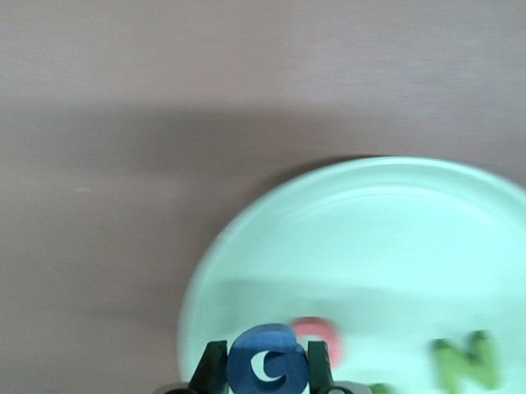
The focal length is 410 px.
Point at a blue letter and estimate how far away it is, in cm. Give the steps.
Position in the image: (268, 368)
Edges: (230, 385), (303, 349)
Size in pixels = sqrt((303 - 230)^2 + (385 - 349)^2) = 81 px
Real size: about 2.9 cm
Distance = focal length * real size / size in pixels = 410 * 2.9 / 81 = 14.7 cm
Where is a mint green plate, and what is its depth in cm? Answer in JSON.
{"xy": [428, 233], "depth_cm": 19.9}
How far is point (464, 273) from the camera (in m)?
0.203
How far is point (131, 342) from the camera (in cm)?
23.1
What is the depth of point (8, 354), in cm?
23.9
